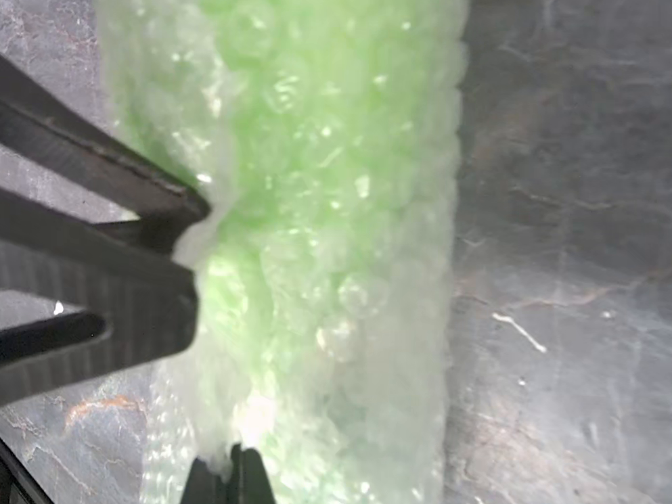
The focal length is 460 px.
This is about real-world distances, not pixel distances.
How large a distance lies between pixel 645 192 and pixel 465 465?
3.65 inches

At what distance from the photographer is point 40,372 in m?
0.073

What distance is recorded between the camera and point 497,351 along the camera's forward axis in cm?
15.7

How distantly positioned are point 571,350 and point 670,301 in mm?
25

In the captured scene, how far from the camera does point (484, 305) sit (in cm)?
15.5

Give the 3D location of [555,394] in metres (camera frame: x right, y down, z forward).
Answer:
(0.060, 0.037, 0.153)

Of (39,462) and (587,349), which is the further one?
(39,462)

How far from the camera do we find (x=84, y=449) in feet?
0.850

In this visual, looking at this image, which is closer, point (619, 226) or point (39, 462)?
point (619, 226)

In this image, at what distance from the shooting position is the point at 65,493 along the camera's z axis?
27.9 cm

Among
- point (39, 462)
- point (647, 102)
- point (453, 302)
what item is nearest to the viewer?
point (647, 102)

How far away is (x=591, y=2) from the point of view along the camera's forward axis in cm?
12.9

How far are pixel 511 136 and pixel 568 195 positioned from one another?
0.020 m

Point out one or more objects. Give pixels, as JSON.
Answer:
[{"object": "lime green wine glass", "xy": [297, 92]}]

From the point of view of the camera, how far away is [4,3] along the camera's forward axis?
0.699 ft

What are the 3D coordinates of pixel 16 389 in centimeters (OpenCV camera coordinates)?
(-5.8, 2.4, 7.3)

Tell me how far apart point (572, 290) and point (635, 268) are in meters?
0.014

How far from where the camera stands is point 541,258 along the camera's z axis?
14.7cm
